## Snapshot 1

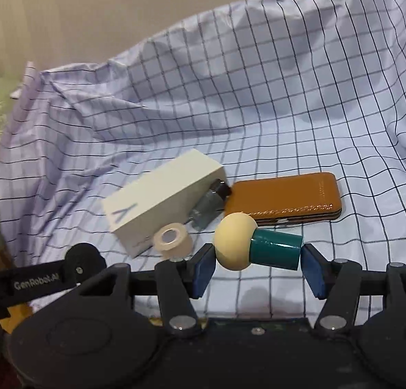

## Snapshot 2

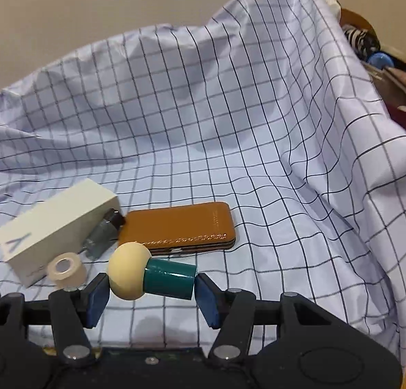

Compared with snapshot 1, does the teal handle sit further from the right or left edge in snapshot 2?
right

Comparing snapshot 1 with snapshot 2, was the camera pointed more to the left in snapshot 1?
yes

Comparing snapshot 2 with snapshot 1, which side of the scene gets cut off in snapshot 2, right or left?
left

